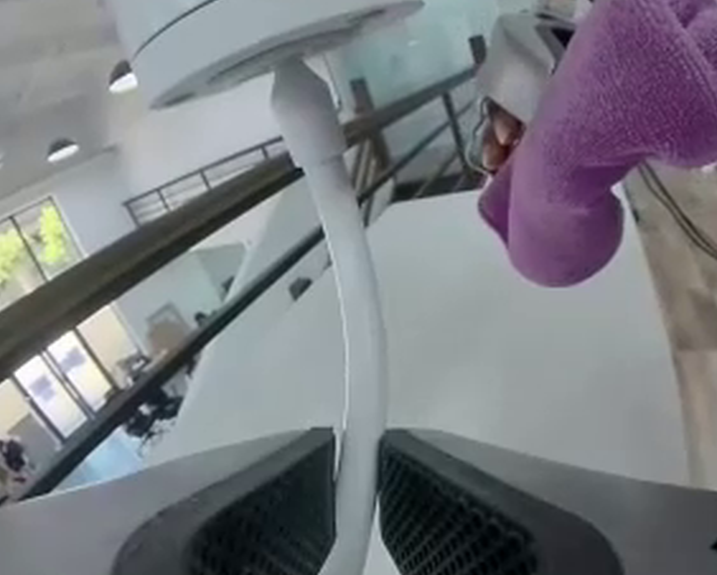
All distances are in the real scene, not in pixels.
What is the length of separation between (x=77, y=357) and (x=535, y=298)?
9.556m

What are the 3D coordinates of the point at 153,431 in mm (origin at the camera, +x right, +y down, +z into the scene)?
(-3616, 2640, 6280)

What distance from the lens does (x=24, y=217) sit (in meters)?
5.751

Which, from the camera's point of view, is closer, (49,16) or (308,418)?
(308,418)

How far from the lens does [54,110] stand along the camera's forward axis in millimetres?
5242

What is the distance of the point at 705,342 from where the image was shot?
121.7cm

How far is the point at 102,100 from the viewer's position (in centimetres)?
596.1

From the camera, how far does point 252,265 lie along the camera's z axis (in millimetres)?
2733

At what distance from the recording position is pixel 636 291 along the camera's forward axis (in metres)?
0.449

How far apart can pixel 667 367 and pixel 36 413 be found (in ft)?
31.063

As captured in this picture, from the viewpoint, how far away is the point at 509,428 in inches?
15.02

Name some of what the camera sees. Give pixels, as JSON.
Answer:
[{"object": "cloth", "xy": [619, 103]}]

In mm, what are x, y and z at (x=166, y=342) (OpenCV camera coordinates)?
(-4424, 1339, 8378)

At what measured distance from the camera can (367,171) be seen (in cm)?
409.9

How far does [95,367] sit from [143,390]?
9.171 metres

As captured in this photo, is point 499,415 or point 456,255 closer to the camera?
point 499,415

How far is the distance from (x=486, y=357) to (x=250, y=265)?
8.006 ft

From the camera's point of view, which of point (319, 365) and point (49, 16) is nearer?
point (319, 365)
